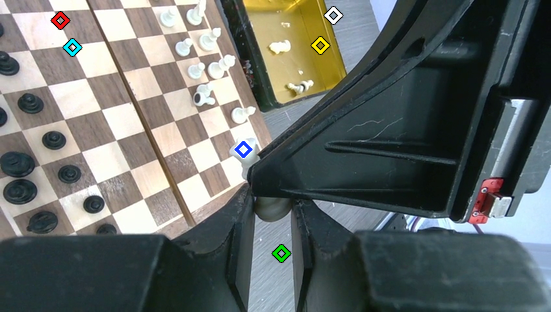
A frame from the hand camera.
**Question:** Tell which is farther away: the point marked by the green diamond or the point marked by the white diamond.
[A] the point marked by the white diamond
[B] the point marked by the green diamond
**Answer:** [A]

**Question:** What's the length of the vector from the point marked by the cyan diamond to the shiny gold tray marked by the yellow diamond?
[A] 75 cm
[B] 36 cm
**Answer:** [B]

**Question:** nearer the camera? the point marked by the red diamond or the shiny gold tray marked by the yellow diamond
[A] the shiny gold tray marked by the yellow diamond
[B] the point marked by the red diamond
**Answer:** [B]

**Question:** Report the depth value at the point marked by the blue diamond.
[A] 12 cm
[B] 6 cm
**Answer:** [A]

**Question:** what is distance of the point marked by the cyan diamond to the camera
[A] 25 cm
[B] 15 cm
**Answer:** [A]

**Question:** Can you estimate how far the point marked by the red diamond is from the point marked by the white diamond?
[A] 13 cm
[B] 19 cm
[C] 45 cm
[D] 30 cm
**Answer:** [C]

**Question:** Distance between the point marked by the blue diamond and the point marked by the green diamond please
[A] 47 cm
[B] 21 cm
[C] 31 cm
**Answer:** [C]

